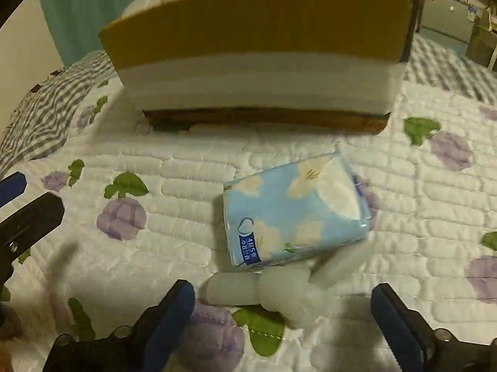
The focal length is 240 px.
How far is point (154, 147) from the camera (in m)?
0.171
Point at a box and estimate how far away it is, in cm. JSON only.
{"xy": [261, 35], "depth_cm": 9.9}
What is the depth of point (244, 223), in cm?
11.9
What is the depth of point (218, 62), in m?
0.117
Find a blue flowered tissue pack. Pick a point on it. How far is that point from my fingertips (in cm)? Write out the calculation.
Where the fingertips would meet: at (285, 283), depth ≈ 12.9 cm
Blue flowered tissue pack: at (295, 213), depth ≈ 11.5 cm
Forward = object depth - fingertip depth = 11.5 - 12.9 = -1.4 cm
Right of the fingertips ≈ 0.5 cm
Down from the fingertips ≈ -3.8 cm
Straight-line distance = √(forward² + right² + down²) = √((-1.4)² + 0.5² + (-3.8)²) = 4.1 cm
